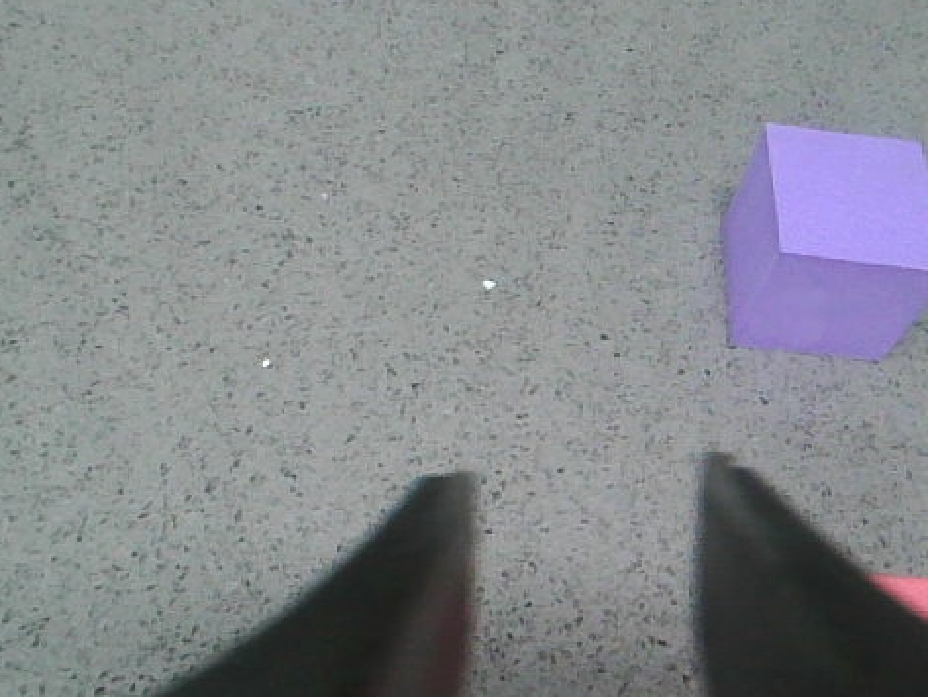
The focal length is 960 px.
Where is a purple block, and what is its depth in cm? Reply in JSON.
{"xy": [832, 234], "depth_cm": 33.0}
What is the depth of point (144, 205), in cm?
36.5
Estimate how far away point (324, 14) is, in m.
0.44
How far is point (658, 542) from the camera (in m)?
0.32
